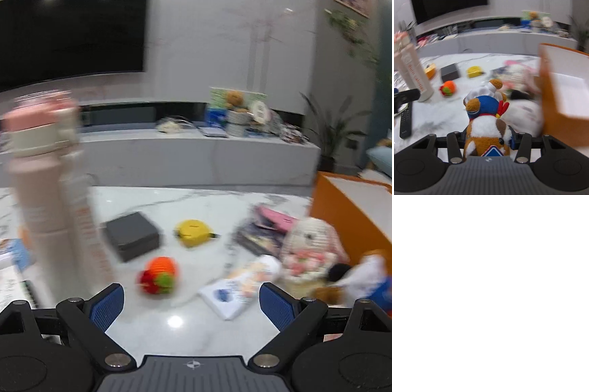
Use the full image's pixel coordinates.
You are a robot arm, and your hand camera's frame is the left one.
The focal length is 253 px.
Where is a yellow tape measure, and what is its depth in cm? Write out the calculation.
Location: (192, 232)
Opposite edges: (178, 238), (208, 226)
Span in pixels = √((208 - 178)² + (238 - 226)²) = 32 px
True span ≈ 5.4 cm
Depth = focal length × true span / span in pixels = 253 × 5.4 / 32 = 42.7 cm
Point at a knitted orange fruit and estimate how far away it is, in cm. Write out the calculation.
Location: (158, 271)
Opposite edges: (140, 275), (177, 275)
Span in pixels = 177 - 140 = 37 px
True span ≈ 4.6 cm
Depth = focal length × true span / span in pixels = 253 × 4.6 / 37 = 31.5 cm
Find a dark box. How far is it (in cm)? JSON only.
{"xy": [131, 235], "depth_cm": 36.2}
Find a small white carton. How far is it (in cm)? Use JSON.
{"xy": [239, 288], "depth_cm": 32.6}
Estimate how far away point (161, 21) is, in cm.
109.4
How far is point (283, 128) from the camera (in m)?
1.525
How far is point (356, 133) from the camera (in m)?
1.293
